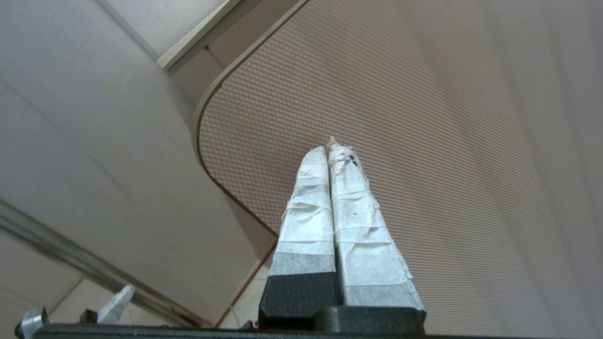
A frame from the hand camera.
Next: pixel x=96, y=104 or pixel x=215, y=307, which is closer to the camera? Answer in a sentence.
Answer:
Between pixel x=96, y=104 and pixel x=215, y=307, the one more in the foreground is pixel x=96, y=104.
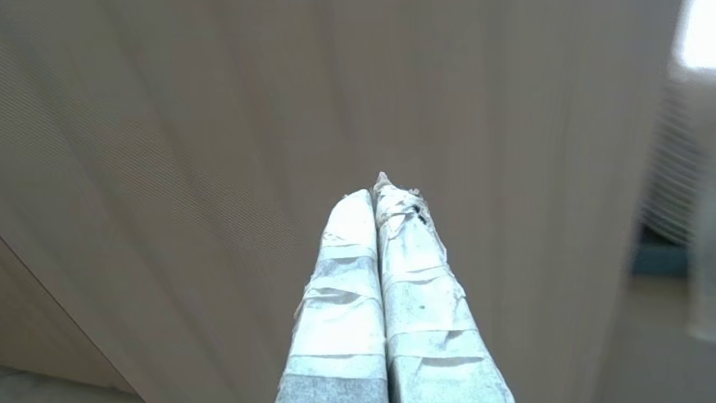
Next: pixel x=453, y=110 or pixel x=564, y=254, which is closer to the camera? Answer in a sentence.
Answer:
Between pixel x=453, y=110 and pixel x=564, y=254, the one more in the foreground is pixel x=453, y=110.
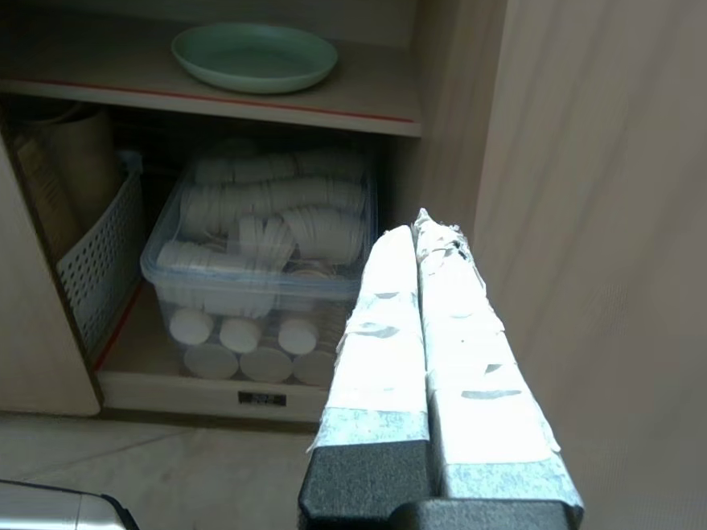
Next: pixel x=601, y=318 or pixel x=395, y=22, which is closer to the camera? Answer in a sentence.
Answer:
Between pixel x=601, y=318 and pixel x=395, y=22, the one more in the foreground is pixel x=601, y=318.
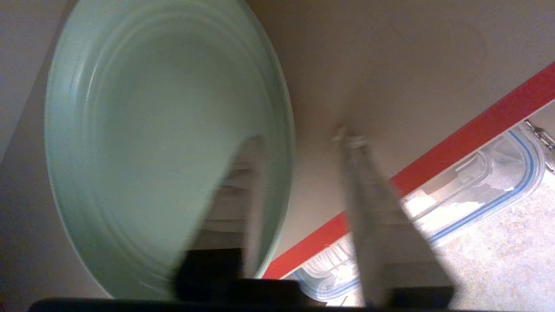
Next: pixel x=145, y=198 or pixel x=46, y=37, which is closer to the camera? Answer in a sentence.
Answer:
Between pixel x=145, y=198 and pixel x=46, y=37, the one more in the foreground is pixel x=145, y=198.
